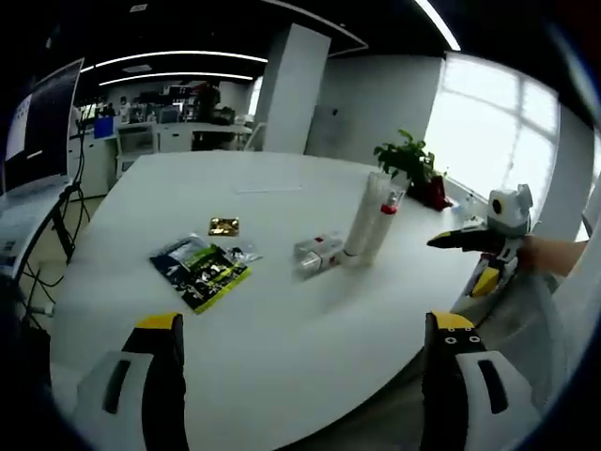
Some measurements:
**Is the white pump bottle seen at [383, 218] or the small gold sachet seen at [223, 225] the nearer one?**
the white pump bottle

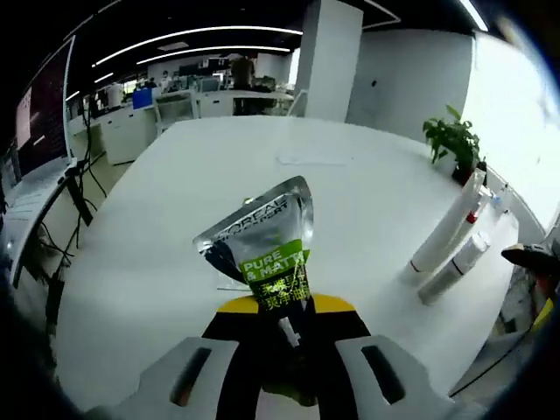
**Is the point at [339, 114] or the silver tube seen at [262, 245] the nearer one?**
the silver tube seen at [262, 245]

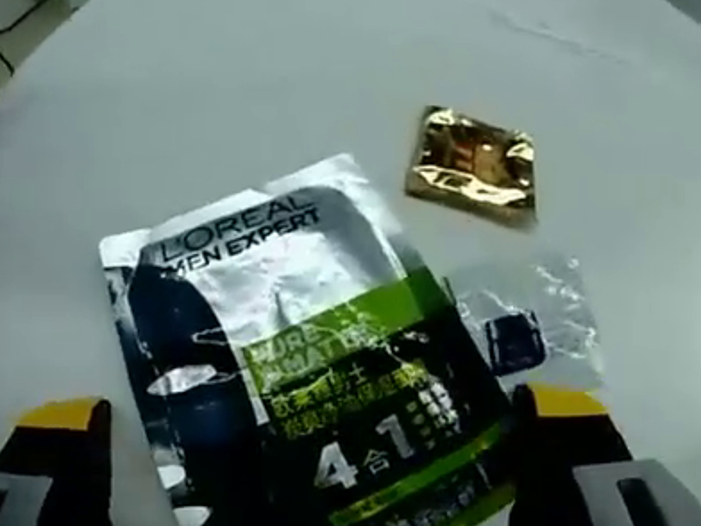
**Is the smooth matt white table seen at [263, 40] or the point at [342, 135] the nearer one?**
the point at [342, 135]

